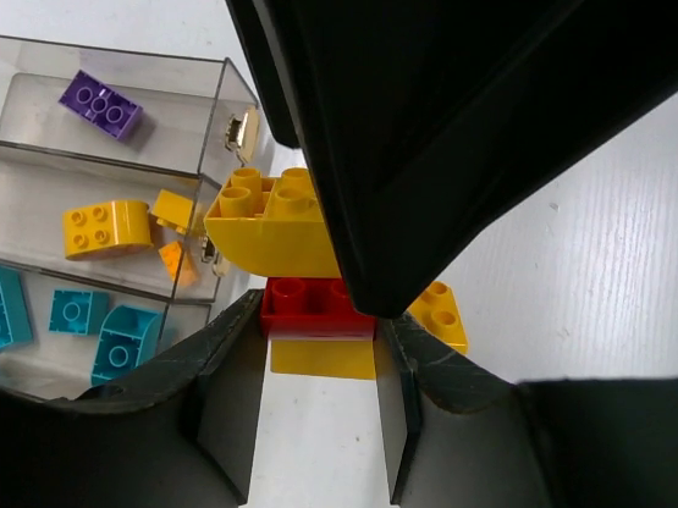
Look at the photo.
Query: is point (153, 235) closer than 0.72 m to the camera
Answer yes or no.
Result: yes
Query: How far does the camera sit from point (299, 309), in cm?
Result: 13.1 cm
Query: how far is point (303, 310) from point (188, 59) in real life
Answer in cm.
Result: 24.8 cm
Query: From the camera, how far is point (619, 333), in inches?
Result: 12.2 in
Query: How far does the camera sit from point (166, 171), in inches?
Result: 11.9 in
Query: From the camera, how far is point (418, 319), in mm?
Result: 156 mm
